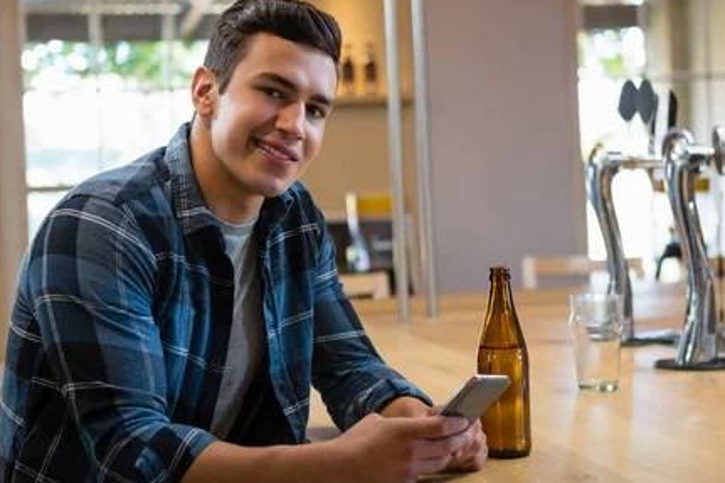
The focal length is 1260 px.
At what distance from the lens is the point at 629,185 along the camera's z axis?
6147 mm

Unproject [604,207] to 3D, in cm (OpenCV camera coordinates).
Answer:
(39, -5, 206)

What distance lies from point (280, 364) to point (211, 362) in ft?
0.33

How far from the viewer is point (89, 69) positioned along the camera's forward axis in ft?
17.3

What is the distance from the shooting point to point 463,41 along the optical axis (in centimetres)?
568

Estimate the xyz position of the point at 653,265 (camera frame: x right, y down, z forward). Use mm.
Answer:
(1373, 111, 5989)

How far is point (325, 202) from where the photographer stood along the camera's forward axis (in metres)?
5.30

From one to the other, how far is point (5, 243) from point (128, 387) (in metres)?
4.15

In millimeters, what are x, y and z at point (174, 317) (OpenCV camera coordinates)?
(-203, 82, 1363)

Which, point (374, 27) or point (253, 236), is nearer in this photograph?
point (253, 236)

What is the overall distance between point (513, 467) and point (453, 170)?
14.7 feet

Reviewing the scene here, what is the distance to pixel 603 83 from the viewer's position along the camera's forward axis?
19.3 ft

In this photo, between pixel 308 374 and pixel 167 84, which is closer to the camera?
pixel 308 374

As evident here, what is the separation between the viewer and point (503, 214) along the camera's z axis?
5727 millimetres

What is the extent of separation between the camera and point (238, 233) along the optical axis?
4.88ft

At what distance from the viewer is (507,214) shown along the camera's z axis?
18.8ft

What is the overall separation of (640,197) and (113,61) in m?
2.59

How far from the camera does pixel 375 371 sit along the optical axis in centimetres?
153

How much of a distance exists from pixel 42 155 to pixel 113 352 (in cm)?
424

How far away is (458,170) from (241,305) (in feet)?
13.9

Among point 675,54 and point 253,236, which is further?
point 675,54
